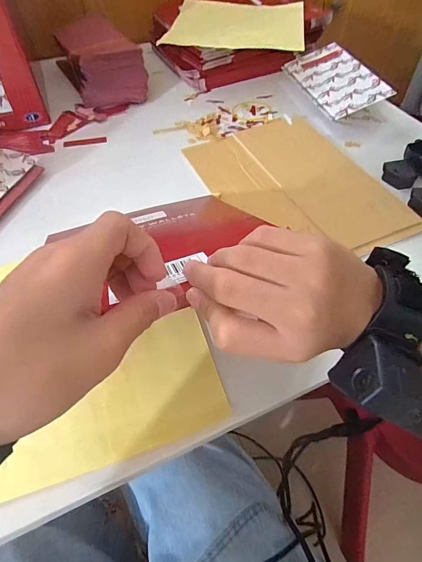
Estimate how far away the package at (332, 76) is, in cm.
51.8
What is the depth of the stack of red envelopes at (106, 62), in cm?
56.3
